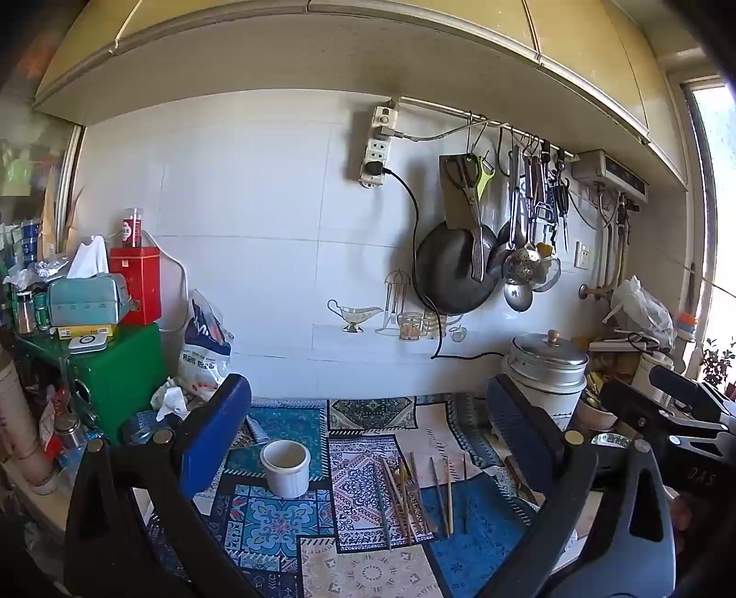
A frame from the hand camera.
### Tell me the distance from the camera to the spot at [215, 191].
The depth of the spot at [215, 191] is 22.5 inches.

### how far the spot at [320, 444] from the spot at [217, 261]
Going straight from the spot at [320, 444] to the spot at [217, 261] covers 19.9 inches.

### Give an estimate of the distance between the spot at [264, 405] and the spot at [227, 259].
The distance from the spot at [264, 405] to the spot at [227, 259] is 15.3 inches.

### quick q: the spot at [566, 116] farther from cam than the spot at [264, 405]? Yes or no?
No.

